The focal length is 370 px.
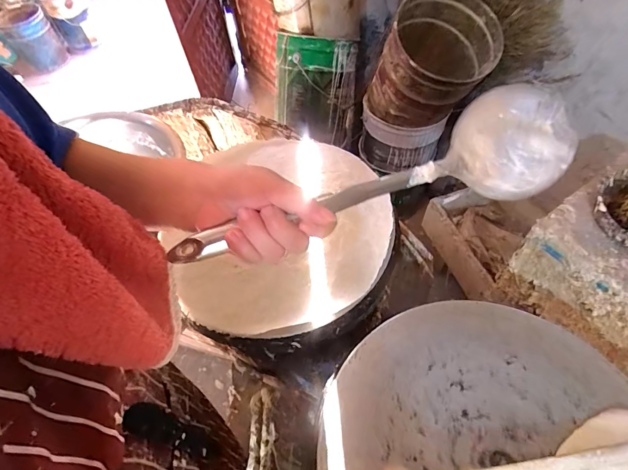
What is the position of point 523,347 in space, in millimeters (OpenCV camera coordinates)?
(260, 141, 460)

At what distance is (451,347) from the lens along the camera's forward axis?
47.3cm

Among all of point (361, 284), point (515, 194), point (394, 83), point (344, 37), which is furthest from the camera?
point (344, 37)

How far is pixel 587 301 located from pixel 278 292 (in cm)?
47.4

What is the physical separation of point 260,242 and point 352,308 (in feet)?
0.917

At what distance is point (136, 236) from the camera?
0.265m

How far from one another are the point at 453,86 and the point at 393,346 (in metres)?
0.787

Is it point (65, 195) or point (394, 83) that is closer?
point (65, 195)

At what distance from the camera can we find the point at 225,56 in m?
2.310

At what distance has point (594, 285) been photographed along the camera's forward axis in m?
0.550

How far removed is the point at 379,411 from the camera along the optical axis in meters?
0.440

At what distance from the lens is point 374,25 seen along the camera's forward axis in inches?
56.83

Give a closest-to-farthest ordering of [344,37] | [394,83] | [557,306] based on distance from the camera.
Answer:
[557,306], [394,83], [344,37]

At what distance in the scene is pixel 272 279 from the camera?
21.56 inches

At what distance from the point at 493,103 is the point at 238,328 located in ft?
1.320

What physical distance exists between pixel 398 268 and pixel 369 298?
346 millimetres

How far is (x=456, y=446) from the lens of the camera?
408 mm

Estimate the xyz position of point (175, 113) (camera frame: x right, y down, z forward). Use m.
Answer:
(-0.425, -0.373, 1.138)

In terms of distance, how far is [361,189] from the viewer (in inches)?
12.23

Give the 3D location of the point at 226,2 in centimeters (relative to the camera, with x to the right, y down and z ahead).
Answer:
(-53.6, -142.5, 226.3)

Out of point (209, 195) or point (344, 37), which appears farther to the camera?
point (344, 37)

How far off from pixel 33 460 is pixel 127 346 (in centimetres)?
6.9

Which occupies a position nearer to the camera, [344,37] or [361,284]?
[361,284]
